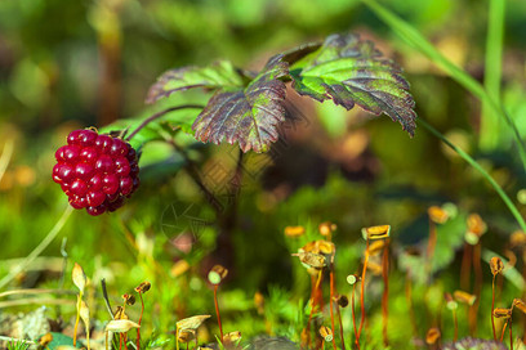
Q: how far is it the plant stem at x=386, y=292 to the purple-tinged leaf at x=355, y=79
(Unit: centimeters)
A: 3.9 cm
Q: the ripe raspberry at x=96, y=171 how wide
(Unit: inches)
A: 0.5 in
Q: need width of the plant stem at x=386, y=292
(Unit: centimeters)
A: 0.1 cm
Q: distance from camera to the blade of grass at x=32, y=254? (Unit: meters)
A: 0.165 m
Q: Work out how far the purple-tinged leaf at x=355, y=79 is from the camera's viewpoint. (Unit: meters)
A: 0.139 m
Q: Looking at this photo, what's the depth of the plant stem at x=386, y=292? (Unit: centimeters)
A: 15.0 cm
